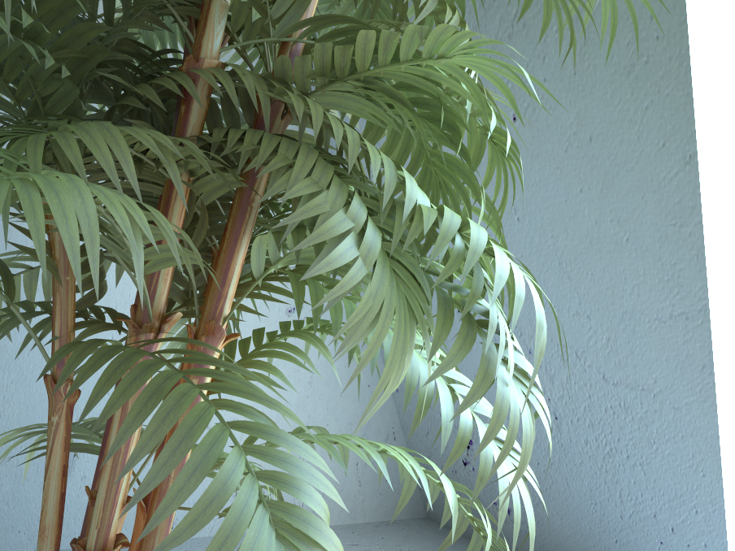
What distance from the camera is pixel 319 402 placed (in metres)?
2.30

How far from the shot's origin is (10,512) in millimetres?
1679

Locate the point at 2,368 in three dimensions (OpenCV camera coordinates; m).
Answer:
(-0.82, 0.21, 1.63)

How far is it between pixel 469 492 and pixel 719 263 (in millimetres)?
992

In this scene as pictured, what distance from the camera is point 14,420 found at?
1658mm

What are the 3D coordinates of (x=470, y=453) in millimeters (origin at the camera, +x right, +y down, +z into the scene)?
(336, 583, 2361)

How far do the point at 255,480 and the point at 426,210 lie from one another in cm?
24

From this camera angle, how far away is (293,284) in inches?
27.0

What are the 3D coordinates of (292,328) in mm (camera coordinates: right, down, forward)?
(-228, 161, 2187)

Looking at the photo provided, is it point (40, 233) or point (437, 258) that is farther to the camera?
point (437, 258)

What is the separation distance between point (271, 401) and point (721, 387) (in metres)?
1.36

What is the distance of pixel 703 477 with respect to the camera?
173 cm

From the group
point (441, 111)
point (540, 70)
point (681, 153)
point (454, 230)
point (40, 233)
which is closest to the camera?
point (40, 233)

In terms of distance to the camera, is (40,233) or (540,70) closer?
(40,233)

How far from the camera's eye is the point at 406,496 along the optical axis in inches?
35.0

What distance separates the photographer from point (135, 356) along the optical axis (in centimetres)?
57

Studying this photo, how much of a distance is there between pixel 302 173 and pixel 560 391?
5.05ft

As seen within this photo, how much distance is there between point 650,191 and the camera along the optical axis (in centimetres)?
149

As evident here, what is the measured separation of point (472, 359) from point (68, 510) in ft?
3.78

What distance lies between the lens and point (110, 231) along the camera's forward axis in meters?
0.59

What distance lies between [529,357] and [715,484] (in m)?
0.53

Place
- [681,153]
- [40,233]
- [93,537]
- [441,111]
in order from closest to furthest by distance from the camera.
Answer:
1. [40,233]
2. [93,537]
3. [441,111]
4. [681,153]

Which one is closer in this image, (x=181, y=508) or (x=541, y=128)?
(x=181, y=508)
